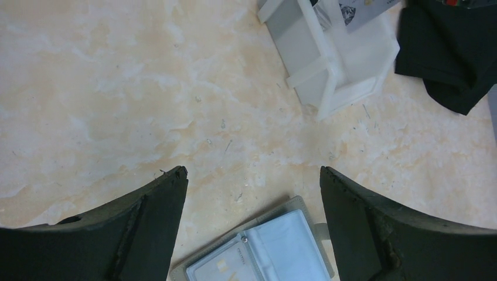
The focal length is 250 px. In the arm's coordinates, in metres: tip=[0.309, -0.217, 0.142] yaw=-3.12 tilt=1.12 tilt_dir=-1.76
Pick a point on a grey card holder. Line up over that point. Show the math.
Grey card holder: pixel (201, 263)
Spot straight below the gripper: (203, 182)
Gap right in the picture: about -0.002 m
Gap up in the picture: about -0.077 m
Picture right, in the arm's axes = (cos(yaw), sin(yaw)) = (cos(-3.12), sin(-3.12)) = (-1.000, -0.022)
Picture up, in the arm's axes = (-sin(yaw), cos(yaw)) = (0.022, -1.000)
Move = gap right * picture right + gap up * picture up = -0.002 * (-1.000, -0.022) + (-0.077) * (0.022, -1.000) = (0.000, 0.077) m
Target = tip + move = (0.309, -0.217) + (0.000, 0.077) = (0.309, -0.140) m
Length of the move = sqrt(0.000^2 + 0.077^2) = 0.077 m
Already lined up (within 0.02 m)? 0.077 >= 0.02, so no
